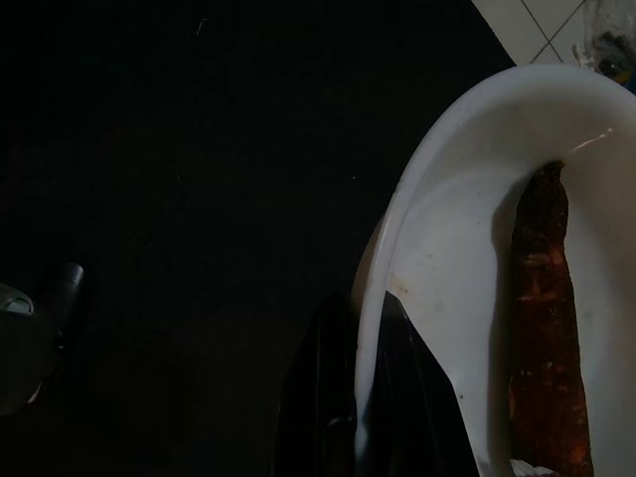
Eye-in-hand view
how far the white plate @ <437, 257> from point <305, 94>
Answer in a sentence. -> Point <305, 94> lies at a distance from the white plate @ <437, 257> of about 591 mm.
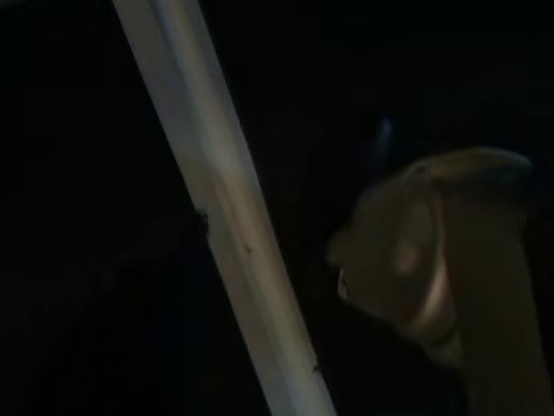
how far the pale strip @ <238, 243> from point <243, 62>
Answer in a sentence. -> Point <243, 62> lies at a distance from the pale strip @ <238, 243> of about 178 mm.
